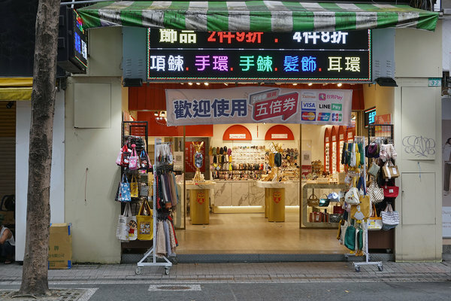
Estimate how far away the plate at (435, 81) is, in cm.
1270.0
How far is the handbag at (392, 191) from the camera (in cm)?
1245.0
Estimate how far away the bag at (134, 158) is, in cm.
1233.0
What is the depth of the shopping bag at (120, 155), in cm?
1235.0
